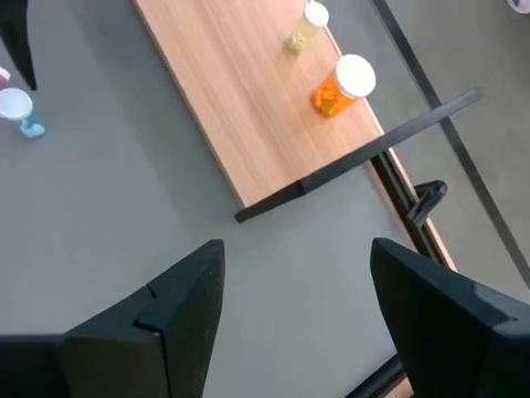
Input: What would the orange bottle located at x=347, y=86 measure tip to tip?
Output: 73 mm
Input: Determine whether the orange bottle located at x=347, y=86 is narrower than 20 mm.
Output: No
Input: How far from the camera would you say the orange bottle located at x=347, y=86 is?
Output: 351 mm
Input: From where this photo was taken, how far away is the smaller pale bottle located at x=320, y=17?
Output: 361 mm
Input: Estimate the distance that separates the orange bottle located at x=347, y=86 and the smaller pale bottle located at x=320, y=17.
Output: 78 mm
